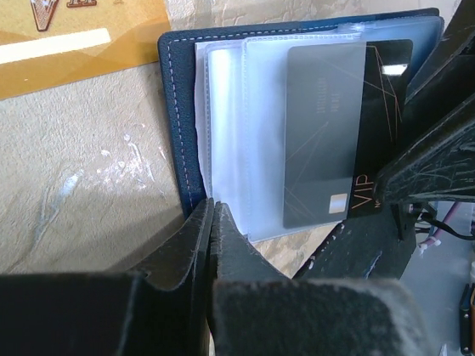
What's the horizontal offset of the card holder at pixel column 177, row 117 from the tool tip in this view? left: 1.3 centimetres
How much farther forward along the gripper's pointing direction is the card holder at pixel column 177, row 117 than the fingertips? 1.8 centimetres
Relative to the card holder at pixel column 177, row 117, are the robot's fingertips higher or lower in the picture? lower
